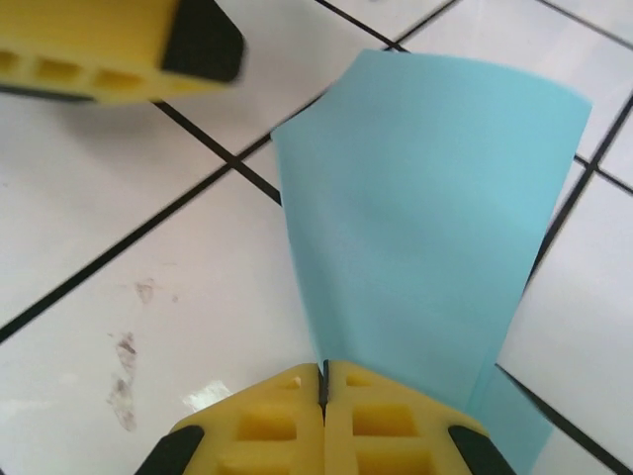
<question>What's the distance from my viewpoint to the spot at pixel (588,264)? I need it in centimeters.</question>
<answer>I'd estimate 13.5 cm.</answer>
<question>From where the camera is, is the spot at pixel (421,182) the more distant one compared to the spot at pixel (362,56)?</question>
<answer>nope</answer>
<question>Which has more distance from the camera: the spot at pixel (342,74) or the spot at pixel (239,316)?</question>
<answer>the spot at pixel (342,74)</answer>
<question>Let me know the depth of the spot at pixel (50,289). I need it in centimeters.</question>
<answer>10.9 cm.</answer>
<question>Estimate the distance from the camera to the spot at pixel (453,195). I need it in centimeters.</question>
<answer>13.8 cm, roughly.</answer>
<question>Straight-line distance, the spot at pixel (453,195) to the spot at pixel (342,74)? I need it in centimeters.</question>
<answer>Looks like 7.3 cm.</answer>
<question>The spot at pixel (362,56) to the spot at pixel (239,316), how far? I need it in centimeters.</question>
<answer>Looks like 12.8 cm.</answer>
